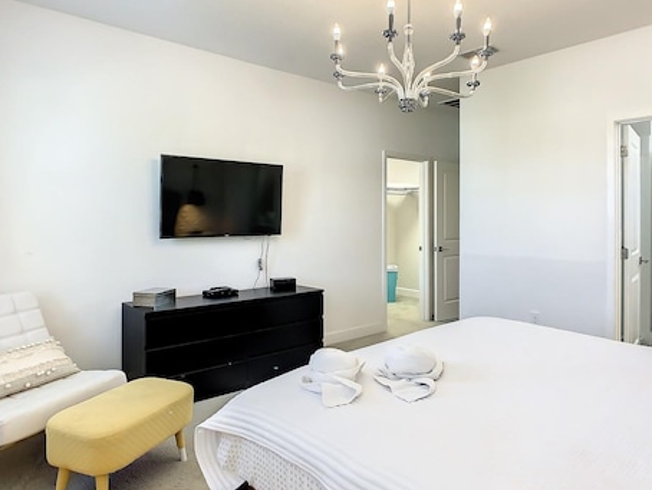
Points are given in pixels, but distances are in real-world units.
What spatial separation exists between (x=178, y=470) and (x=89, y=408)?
571 millimetres

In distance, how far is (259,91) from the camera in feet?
13.4

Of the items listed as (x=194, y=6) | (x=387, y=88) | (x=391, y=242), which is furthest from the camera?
(x=391, y=242)

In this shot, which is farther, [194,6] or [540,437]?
[194,6]

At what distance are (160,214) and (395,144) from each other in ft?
9.28

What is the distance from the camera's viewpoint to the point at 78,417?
6.62ft

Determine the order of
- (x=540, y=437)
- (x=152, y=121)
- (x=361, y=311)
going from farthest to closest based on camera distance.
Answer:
1. (x=361, y=311)
2. (x=152, y=121)
3. (x=540, y=437)

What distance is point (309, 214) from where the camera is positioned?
14.6 feet

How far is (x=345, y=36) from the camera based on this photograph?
11.0 ft

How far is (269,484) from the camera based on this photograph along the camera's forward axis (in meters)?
1.45

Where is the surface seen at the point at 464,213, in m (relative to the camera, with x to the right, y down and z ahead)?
(1.32, -0.30, 4.36)

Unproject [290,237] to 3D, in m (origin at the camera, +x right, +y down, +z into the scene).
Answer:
(-0.33, -0.07, 4.33)

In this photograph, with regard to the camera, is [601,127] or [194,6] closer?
[194,6]

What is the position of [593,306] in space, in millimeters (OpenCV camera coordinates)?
(2086, 480, 3562)

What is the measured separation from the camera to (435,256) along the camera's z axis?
575 cm

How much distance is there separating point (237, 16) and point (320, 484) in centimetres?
288

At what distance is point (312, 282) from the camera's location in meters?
4.49

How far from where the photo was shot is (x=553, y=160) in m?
3.78

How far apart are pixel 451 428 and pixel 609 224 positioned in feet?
9.32

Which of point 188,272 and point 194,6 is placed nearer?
point 194,6

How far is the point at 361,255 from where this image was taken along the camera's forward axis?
16.0ft

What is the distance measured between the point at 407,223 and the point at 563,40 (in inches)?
168

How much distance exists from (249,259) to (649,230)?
3864 mm
